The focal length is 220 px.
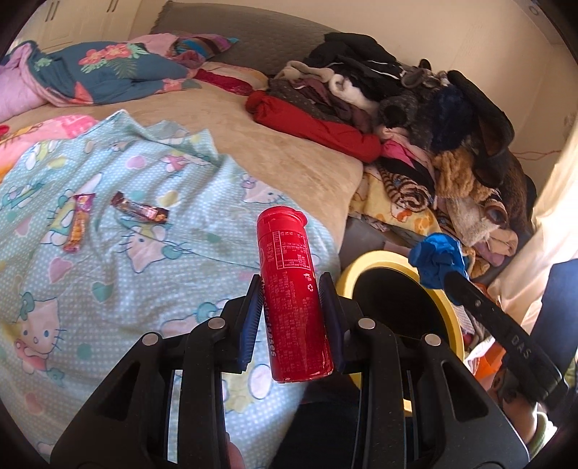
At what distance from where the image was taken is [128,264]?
0.20 meters

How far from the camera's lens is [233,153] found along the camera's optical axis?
0.47 m

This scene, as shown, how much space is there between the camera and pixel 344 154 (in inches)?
30.26

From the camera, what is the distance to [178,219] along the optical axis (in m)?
0.27

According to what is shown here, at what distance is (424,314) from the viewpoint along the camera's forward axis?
1.141ft

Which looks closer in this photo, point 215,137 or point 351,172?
point 215,137

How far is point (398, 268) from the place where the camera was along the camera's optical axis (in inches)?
14.26

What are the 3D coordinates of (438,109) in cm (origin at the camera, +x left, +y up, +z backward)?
(-58.3, 46.8, -62.4)

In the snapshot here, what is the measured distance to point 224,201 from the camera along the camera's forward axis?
0.32 m

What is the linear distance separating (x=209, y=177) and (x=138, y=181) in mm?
116

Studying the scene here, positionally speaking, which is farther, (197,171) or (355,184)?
(355,184)

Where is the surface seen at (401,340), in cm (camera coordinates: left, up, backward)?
(-4.4, -4.3, -7.1)

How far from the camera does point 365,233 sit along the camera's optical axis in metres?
0.85

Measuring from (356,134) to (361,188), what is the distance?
21.5 cm

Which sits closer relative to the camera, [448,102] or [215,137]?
[215,137]

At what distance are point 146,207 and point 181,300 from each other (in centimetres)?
12.7

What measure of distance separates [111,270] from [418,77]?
3.745 ft

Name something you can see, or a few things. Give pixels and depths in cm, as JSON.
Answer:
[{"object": "red tube", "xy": [294, 299], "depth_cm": 9.7}, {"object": "yellow bin", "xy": [365, 267], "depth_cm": 31.8}]
